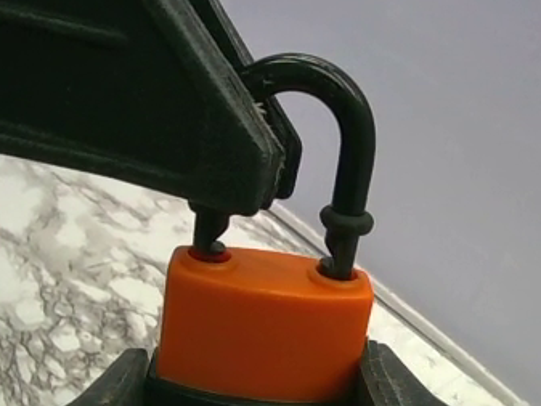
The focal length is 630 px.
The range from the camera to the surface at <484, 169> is 65.9 cm.
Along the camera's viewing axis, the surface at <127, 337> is 54.1 cm out.
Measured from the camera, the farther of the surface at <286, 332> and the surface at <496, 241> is the surface at <496, 241>.
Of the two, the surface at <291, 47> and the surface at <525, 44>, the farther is the surface at <291, 47>.
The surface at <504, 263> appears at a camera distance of 65.7 cm.
